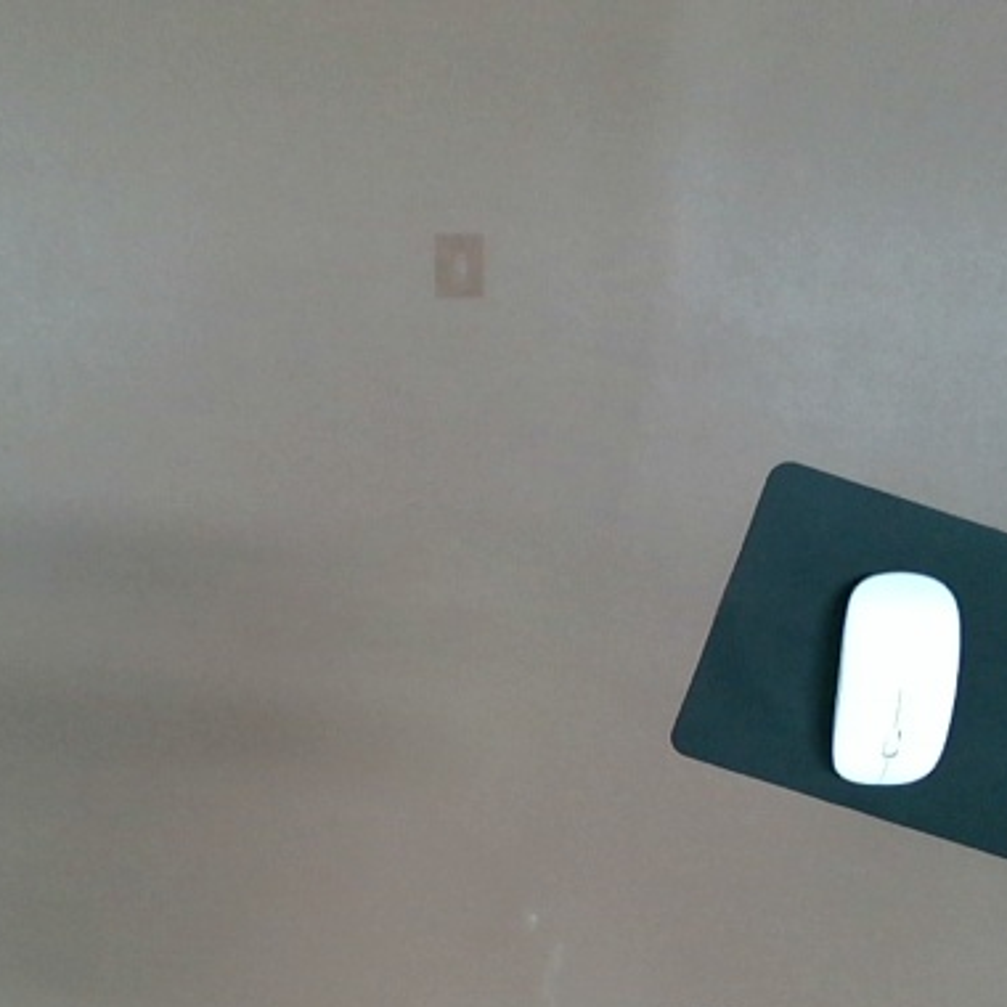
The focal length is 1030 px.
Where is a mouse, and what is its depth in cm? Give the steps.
Pixel: (899, 677)
Edge pixels: (886, 786), (909, 573)
Size in the image = sqrt((909 - 886)^2 + (786 - 573)^2) = 214 px
Real size: about 11.1 cm
Distance = focal length * real size / size in the image = 1030 * 11.1 / 214 = 53.4 cm
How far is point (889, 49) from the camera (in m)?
0.474
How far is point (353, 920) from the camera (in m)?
0.581
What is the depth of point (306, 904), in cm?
58.1
